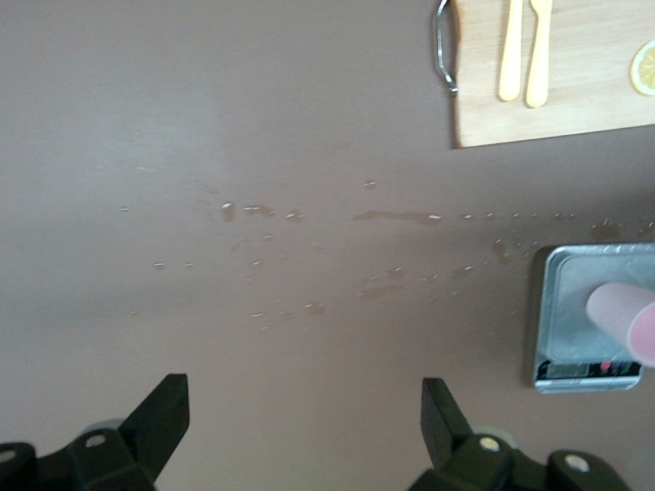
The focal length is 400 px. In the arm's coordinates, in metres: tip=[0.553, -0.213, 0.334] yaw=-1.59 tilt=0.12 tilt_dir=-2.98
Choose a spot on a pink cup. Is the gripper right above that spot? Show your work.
Pink cup: pixel (619, 307)
Going straight down, the gripper lands at: (316, 244)
Offset right in the picture ≈ 0.332 m
Offset up in the picture ≈ -0.062 m
Picture right, in the arm's axes = (cos(yaw), sin(yaw)) = (cos(-1.59), sin(-1.59)) = (-0.019, -1.000)
Picture up, in the arm's axes = (-sin(yaw), cos(yaw)) = (1.000, -0.019)
Move = offset right × picture right + offset up × picture up = 0.332 × (-0.019, -1.000) + (-0.062) × (1.000, -0.019) = (-0.068, -0.331) m
New position = tip + move = (0.553, -0.213) + (-0.068, -0.331) = (0.485, -0.544) m
Distance to move = √((-0.068)² + (-0.331)²) = 0.338 m
Lined up (within 0.02 m)? 0.338 ≥ 0.02, so no
